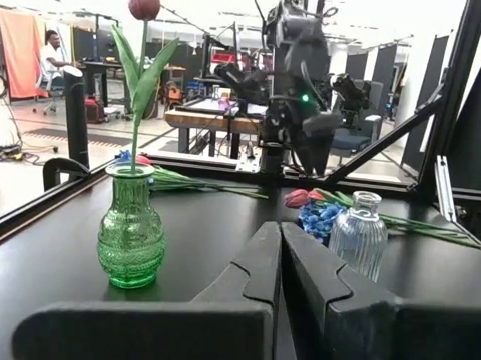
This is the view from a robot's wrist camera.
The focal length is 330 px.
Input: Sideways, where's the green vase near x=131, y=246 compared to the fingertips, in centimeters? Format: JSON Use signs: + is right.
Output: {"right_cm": -14.0}
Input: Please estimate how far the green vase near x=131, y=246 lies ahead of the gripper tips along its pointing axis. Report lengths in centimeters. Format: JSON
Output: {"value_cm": 20.5}
